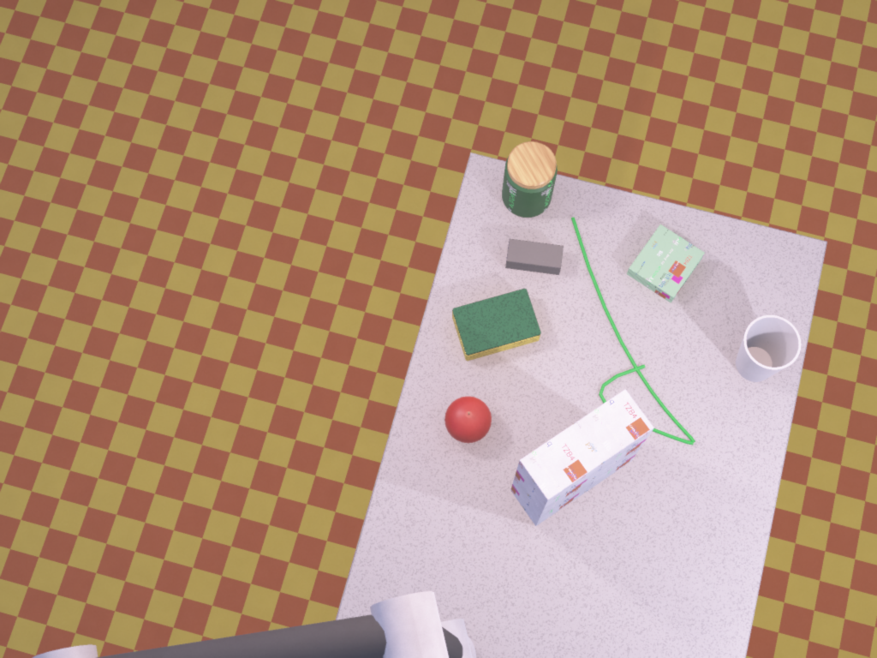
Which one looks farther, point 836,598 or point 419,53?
point 419,53

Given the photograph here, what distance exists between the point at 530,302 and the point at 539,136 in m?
0.935

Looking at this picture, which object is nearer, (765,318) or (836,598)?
(765,318)

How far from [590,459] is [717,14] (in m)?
1.510

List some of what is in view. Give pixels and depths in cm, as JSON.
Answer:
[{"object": "cup", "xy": [767, 348], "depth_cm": 192.8}]

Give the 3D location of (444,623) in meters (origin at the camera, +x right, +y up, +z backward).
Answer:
(0.007, -0.367, -1.669)

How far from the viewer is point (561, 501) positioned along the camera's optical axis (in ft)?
5.856

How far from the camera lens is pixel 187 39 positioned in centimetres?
284.9

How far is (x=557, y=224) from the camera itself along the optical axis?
78.77 inches

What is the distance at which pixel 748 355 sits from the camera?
1.833 m

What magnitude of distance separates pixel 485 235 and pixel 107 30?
4.135 feet

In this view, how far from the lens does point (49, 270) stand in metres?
2.689

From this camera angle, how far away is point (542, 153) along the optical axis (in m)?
1.905

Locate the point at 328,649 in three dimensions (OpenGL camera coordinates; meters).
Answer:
(-0.108, -0.314, -1.309)

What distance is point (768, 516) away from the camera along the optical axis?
1.869 metres

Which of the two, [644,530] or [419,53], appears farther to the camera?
[419,53]

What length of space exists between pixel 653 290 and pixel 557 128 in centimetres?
90.7

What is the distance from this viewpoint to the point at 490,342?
190.8 centimetres
